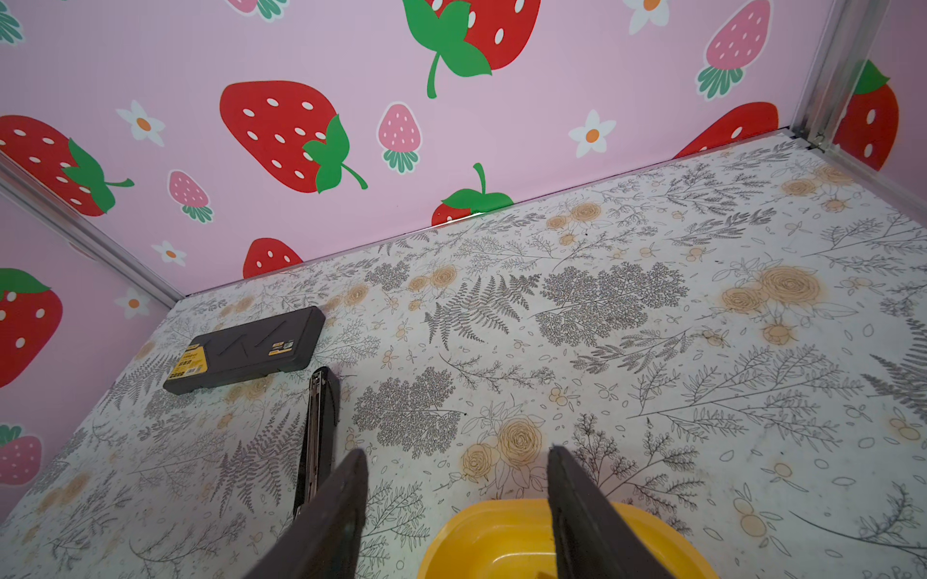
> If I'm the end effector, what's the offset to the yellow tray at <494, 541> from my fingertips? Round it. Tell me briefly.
1in to the right, 6in down and 2in forward, gripper frame.
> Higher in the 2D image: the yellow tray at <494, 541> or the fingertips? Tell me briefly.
The fingertips are higher in the 2D image.
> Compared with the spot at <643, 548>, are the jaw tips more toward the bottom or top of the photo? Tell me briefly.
The jaw tips are closer to the top edge than the spot at <643, 548>.
